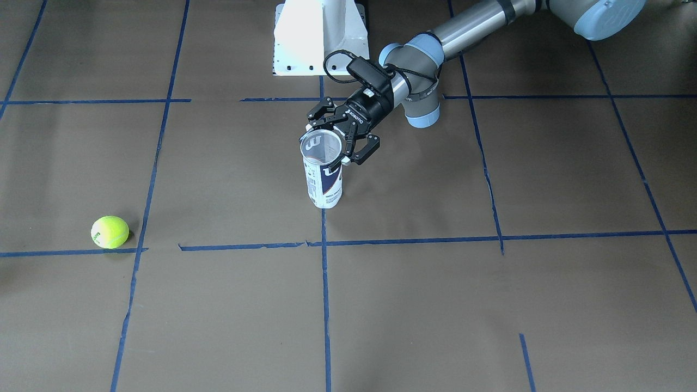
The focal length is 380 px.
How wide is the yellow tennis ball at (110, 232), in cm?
6.9
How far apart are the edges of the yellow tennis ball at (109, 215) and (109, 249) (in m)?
0.07
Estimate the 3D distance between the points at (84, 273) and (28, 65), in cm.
62.3
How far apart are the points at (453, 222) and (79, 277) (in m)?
0.81
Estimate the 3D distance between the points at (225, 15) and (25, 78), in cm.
54.0
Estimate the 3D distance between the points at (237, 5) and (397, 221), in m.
0.81
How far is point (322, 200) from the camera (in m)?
0.83
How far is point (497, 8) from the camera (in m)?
0.82
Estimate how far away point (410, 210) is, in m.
0.88
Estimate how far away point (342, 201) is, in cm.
87.8
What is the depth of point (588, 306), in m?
0.81
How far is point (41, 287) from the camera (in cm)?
76.9
